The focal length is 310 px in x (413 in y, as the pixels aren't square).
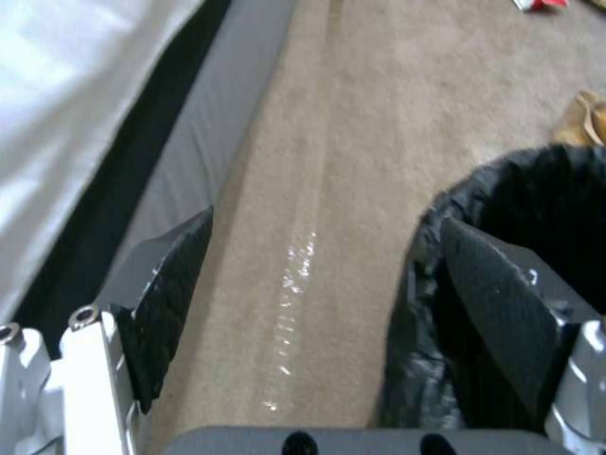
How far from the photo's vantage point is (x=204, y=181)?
54.1 cm

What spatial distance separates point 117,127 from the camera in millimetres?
323

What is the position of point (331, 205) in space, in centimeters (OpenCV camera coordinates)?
(5.2, -2.9, 58.0)

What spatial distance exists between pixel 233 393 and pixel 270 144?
40.4cm

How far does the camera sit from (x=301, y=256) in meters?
0.53

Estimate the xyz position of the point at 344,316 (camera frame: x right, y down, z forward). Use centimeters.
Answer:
(6.4, 10.4, 47.0)

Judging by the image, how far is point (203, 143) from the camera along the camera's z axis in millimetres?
523

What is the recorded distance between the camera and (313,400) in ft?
1.36

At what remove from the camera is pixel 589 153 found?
219 millimetres

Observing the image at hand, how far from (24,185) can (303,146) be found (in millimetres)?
515

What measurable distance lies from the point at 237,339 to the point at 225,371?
40mm

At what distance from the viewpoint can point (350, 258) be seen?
518 mm

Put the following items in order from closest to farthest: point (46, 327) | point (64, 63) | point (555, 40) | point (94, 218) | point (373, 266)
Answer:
1. point (64, 63)
2. point (46, 327)
3. point (94, 218)
4. point (373, 266)
5. point (555, 40)

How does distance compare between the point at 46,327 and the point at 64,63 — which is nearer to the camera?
the point at 64,63

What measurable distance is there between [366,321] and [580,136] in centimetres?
47.4

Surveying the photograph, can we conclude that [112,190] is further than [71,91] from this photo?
Yes

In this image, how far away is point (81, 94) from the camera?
23.6 cm

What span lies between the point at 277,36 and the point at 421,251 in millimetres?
788

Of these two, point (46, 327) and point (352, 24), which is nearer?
point (46, 327)

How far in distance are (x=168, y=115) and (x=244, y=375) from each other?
0.29 metres

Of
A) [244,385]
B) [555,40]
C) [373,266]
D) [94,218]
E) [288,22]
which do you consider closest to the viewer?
[94,218]

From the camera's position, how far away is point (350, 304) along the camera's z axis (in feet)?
1.57

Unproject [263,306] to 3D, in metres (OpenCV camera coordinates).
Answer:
(-0.064, 0.097, 0.495)
